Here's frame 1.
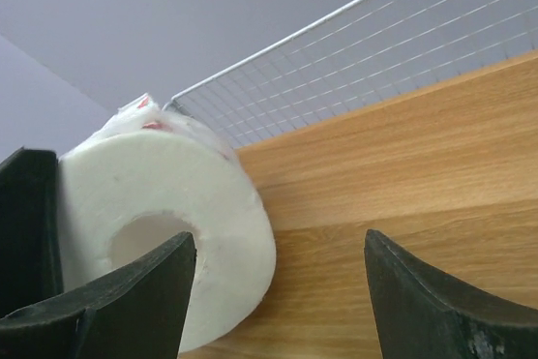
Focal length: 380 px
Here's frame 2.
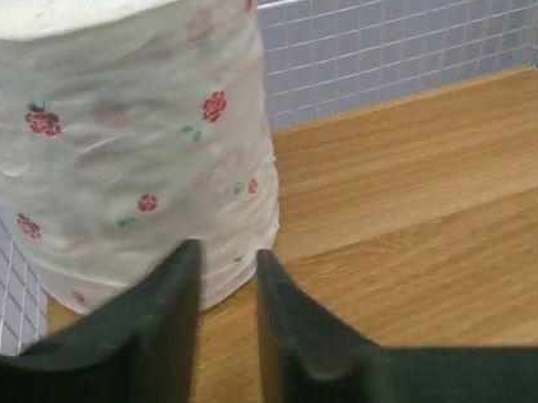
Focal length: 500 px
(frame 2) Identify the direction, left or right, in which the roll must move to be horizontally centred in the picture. right
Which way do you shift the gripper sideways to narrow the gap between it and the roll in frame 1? left
